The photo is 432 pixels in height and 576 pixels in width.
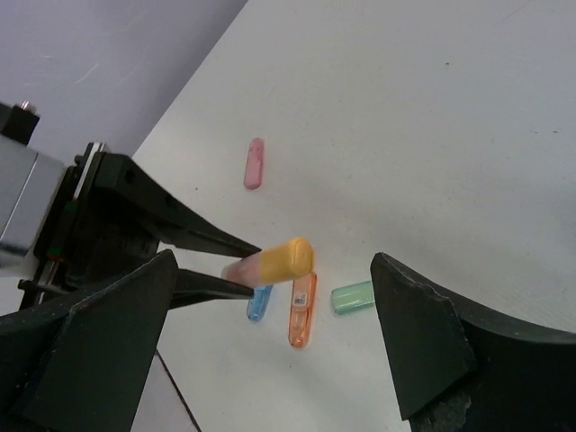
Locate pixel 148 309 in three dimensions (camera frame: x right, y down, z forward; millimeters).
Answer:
(-48, 30, 121)

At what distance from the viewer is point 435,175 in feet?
1.25

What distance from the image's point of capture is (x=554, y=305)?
286 millimetres

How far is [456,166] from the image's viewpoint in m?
0.37

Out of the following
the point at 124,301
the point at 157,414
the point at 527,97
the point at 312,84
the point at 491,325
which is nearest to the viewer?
the point at 491,325

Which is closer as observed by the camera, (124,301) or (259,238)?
(124,301)

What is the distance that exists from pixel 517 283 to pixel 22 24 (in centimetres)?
80.1

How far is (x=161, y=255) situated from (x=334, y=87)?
44.5cm

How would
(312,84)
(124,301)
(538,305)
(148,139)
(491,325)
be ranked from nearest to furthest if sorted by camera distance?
(491,325) → (124,301) → (538,305) → (312,84) → (148,139)

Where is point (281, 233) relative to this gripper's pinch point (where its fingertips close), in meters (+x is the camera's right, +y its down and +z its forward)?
(-0.003, 0.000, 0.313)

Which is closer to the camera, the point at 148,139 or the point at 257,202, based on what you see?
the point at 257,202

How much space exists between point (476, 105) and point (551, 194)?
0.424 feet

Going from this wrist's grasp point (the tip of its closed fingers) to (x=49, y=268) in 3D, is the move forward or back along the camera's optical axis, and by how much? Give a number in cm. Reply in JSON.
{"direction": "forward", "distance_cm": 1.9}

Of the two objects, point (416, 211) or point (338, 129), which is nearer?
point (416, 211)

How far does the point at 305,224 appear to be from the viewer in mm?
447

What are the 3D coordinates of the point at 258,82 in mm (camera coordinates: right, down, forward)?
(-52, -242, 613)

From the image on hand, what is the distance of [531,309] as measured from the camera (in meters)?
0.29

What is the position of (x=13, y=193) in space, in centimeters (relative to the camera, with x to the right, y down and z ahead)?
(-9.5, -1.0, 12.1)

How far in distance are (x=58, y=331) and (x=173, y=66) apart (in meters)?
0.80

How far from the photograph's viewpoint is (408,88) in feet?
1.46

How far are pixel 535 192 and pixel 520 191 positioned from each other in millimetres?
11

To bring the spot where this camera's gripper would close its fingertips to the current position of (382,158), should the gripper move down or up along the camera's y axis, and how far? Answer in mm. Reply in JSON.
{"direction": "up", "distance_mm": 92}

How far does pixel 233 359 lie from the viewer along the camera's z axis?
1.402 ft

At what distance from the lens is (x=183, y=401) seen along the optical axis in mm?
446

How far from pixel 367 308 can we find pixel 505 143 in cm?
21.9

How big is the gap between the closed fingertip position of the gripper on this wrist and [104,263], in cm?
8.9

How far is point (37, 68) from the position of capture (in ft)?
2.04
